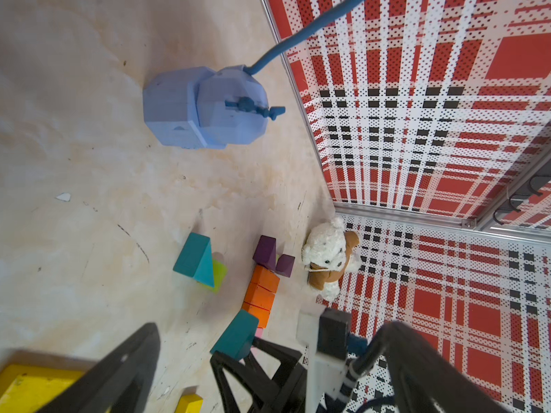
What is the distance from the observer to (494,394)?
24.70 inches

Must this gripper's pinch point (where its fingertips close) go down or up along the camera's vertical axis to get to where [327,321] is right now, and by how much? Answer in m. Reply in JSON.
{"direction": "down", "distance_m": 0.045}

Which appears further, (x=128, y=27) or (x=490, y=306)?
(x=490, y=306)

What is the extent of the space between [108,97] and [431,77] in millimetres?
479

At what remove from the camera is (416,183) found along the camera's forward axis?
0.691m

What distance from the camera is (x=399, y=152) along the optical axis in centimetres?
60.4

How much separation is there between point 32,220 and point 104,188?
0.144ft

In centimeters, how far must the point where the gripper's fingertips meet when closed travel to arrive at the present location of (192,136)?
14.9

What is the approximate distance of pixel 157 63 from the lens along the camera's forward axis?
0.644 feet

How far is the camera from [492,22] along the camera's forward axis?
1.020ft

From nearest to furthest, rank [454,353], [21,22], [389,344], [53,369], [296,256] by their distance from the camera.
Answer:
[389,344] → [21,22] → [53,369] → [296,256] → [454,353]

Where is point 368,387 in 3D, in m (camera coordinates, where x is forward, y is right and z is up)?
(0.723, 0.284, -0.520)

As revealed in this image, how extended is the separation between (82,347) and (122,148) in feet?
0.477

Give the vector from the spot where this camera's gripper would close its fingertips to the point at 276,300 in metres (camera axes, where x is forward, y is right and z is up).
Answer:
(0.408, 0.003, -0.141)

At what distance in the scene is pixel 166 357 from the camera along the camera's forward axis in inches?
9.75

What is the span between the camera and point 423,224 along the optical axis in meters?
0.826

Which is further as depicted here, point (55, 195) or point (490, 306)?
point (490, 306)

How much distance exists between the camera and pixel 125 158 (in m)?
0.184

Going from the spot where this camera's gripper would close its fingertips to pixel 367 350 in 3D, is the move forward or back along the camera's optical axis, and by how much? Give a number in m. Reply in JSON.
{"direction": "forward", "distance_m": 0.097}

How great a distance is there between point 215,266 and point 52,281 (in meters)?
0.150

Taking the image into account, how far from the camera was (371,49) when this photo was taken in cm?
39.8

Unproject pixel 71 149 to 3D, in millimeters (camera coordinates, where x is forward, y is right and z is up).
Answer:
(152, -136, 36)

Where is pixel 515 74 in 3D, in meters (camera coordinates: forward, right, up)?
(0.355, 0.362, 0.187)

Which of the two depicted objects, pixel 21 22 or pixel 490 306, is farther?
pixel 490 306

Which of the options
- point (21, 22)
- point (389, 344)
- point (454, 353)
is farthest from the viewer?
point (454, 353)

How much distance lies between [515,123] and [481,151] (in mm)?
91

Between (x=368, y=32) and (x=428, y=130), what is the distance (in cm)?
25.1
